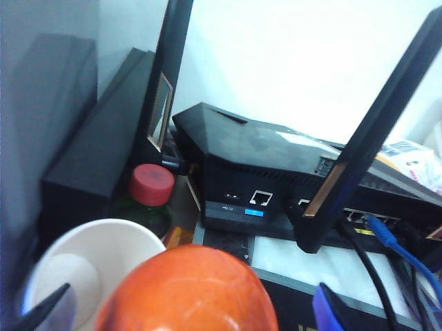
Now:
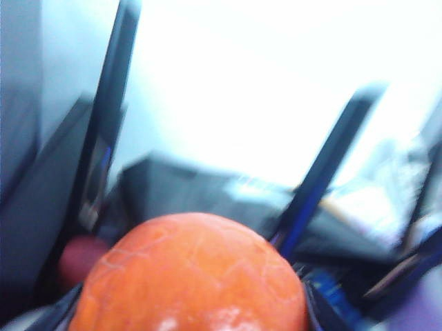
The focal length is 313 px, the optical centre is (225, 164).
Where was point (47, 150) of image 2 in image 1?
[111, 90]
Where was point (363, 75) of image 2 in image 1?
hidden
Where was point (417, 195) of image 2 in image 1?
out of view
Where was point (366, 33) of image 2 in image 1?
out of view
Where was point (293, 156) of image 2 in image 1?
[341, 113]
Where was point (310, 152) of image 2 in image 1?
[360, 109]
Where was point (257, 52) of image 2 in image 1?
out of view
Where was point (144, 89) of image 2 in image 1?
[195, 39]
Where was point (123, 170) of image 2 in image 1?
[179, 114]
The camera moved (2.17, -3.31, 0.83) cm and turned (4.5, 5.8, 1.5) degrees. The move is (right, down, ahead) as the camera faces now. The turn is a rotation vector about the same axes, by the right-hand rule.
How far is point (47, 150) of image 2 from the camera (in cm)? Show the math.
Same point in image 1: (111, 90)
Lens distortion: small
Corrected for the turn = (111, 90) rotated by (-4.5, -5.8, -1.5) degrees = (74, 116)
Disparity in y = 116 - 150 = -34 px
Pixels from centre = 116 - 164 = -48 px
Depth = (focal length × move down - pixels from centre × move ahead) / disparity = (313 × (-3.31) - (-48) × 0.83) / (-34) = (-1036.03 - (-39.84)) / (-34) = -996.19 / (-34) = 29.3 cm
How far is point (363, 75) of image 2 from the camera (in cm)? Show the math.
Same point in image 1: hidden, so can't triangulate
Depth ≈ 48.4 cm
